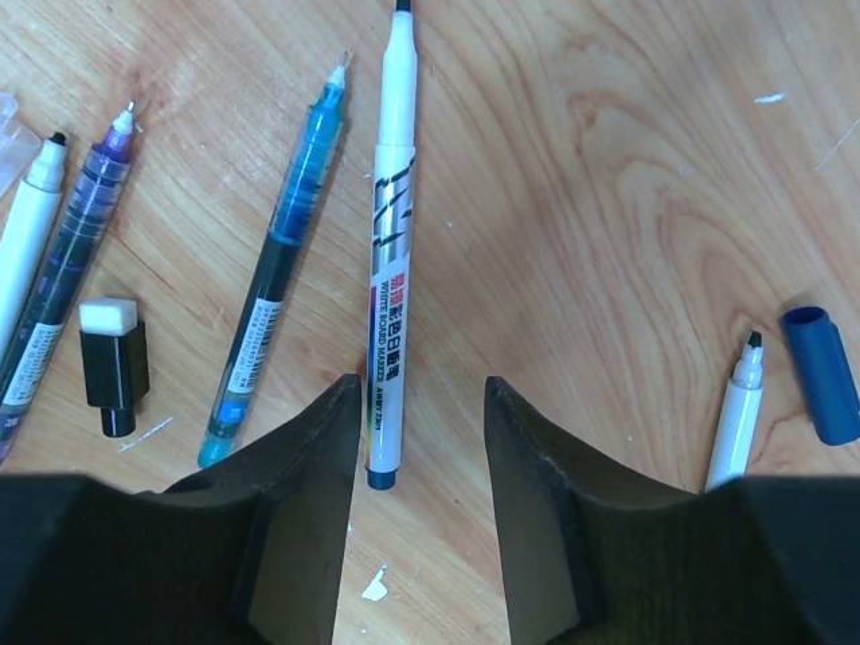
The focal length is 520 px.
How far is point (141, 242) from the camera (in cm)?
14.2
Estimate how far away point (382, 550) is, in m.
0.178
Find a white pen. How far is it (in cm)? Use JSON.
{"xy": [28, 229], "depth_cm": 13.4}
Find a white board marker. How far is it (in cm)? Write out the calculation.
Pixel: (390, 241)
Opposite edges: (371, 244), (410, 245)
Apparent size = √((410 − 371)² + (245 − 244)²) = 39 px
Real size ≈ 1.0 cm
Distance from the camera = focal length × real size / apparent size = 520 × 1.0 / 39 = 13.3 cm
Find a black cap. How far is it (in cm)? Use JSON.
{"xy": [110, 363], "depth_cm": 14.3}
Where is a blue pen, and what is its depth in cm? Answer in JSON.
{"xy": [276, 269], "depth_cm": 13.6}
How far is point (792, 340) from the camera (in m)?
0.146
